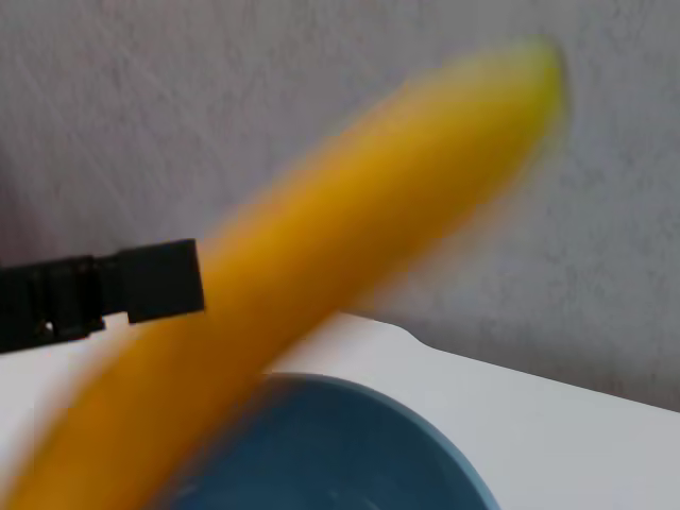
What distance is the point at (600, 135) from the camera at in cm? 48.4
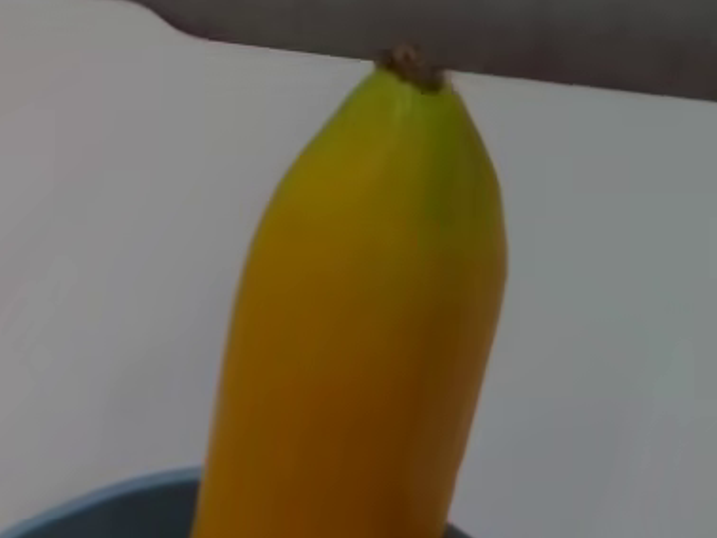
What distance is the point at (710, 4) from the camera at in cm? 45.8
